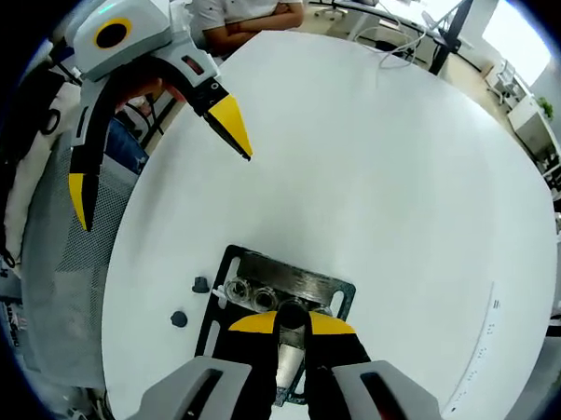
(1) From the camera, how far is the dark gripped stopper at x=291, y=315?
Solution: around 113 millimeters
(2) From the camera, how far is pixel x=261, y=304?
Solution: around 136 millimeters
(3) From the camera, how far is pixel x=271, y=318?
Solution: around 94 millimeters
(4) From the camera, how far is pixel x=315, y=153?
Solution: around 228 millimeters
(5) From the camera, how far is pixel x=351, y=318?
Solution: around 171 millimeters
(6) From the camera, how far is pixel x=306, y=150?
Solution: around 231 millimeters
